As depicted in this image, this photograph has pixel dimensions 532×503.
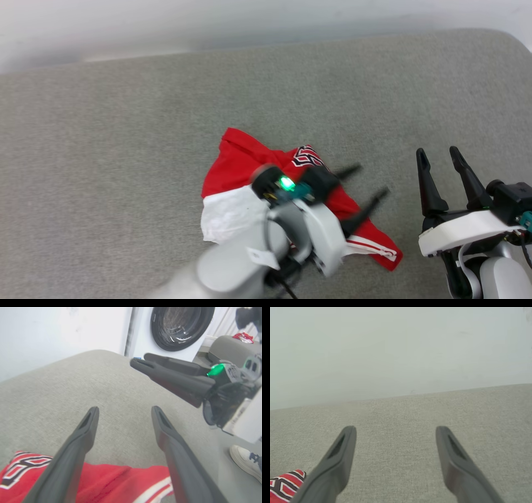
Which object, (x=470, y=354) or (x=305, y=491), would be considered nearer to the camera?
(x=305, y=491)

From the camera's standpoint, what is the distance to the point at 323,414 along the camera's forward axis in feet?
1.27

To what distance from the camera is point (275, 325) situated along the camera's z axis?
0.53m

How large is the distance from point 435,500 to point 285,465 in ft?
0.69

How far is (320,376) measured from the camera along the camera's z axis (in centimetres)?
59.5

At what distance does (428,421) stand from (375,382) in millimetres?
319

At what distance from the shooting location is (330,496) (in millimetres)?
69

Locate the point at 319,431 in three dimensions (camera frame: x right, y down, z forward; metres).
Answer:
(-0.136, 0.044, 0.331)

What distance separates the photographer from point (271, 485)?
195mm

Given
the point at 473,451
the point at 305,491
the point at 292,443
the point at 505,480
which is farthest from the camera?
the point at 292,443

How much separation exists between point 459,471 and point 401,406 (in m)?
0.31

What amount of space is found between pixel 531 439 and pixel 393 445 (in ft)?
0.60

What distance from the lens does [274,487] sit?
0.19 m

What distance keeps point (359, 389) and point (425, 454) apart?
406mm

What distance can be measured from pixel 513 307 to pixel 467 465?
1.819ft

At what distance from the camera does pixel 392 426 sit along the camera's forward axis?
1.051 ft

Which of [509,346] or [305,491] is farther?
[509,346]

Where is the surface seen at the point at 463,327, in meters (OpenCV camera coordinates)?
(0.157, -0.195, 0.530)

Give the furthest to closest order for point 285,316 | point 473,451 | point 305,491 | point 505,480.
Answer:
point 285,316 > point 473,451 > point 505,480 > point 305,491

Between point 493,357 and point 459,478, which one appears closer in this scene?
point 459,478

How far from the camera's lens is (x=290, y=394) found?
62.7 cm

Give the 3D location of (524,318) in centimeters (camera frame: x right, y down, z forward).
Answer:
(30.5, -21.5, 51.8)

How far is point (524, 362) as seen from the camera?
0.57 meters
